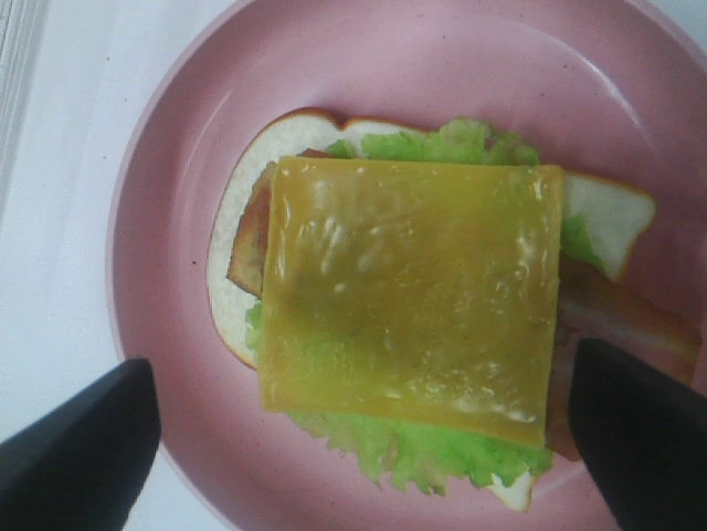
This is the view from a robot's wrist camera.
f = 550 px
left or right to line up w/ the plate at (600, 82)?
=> right
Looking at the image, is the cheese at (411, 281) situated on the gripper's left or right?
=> right
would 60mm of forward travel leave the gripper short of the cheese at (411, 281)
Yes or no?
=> no
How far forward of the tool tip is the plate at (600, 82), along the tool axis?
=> 0.080m
